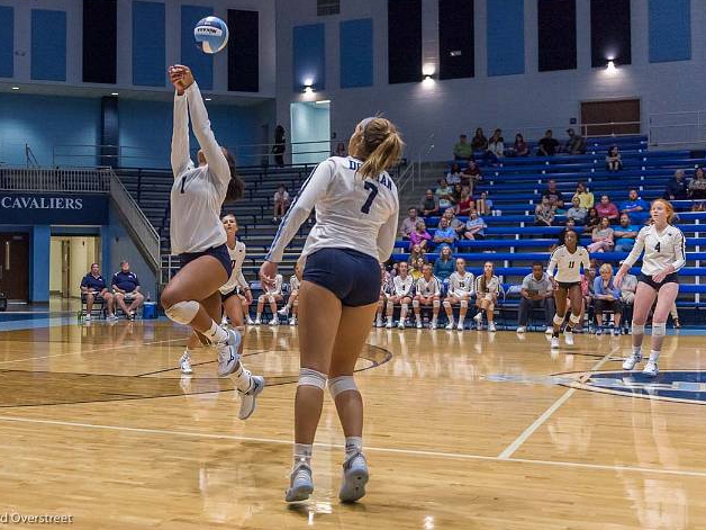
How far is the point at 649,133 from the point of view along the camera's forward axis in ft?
76.0

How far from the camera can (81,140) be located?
2879 cm

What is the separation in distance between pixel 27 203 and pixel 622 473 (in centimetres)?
2375

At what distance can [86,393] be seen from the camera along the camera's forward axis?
7548mm

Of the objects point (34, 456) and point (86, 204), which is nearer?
point (34, 456)

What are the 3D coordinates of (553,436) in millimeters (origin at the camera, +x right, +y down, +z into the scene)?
(1313, 1118, 5524)

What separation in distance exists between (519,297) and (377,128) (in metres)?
12.9

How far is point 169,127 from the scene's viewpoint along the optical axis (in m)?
29.8

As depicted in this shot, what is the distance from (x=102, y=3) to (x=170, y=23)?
7.18 feet

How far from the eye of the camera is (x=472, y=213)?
63.3 feet

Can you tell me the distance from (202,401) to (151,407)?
0.49 m

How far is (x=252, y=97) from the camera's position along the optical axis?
28460 mm

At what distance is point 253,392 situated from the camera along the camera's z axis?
18.9 ft

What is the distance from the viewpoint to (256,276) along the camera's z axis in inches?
793

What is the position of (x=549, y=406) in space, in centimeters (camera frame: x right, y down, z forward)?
(157, 113, 676)

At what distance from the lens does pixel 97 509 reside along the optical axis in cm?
384

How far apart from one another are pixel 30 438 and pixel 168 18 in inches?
973

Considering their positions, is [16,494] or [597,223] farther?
[597,223]

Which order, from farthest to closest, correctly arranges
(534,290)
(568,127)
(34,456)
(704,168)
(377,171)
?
(568,127)
(704,168)
(534,290)
(34,456)
(377,171)

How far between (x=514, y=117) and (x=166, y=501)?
22221 millimetres

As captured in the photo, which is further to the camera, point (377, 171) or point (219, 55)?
point (219, 55)

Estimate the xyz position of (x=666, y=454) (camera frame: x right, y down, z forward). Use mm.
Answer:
(1845, 1113, 4968)

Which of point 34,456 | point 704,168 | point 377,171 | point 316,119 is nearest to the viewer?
point 377,171
